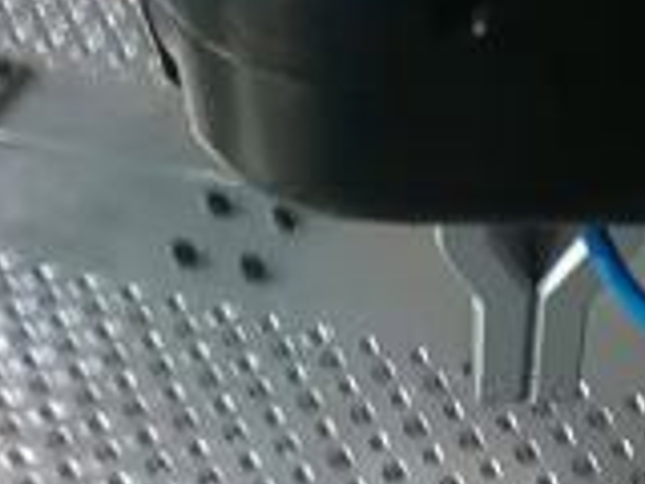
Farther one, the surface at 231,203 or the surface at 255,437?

It would be the surface at 231,203.

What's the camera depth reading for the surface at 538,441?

Its depth is about 40.4cm.

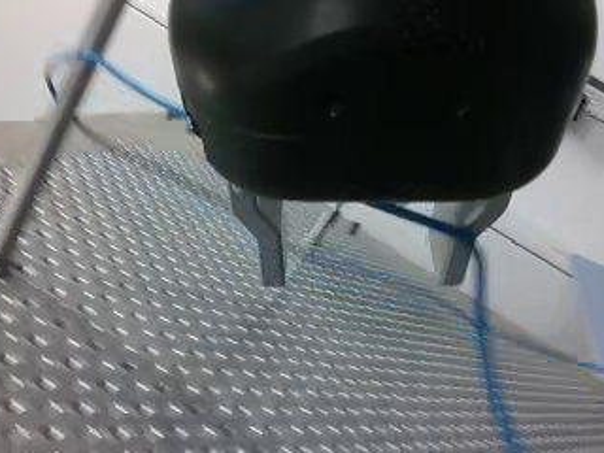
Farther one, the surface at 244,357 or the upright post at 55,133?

It would be the surface at 244,357.

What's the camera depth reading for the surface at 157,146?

Its depth is about 60.0cm.

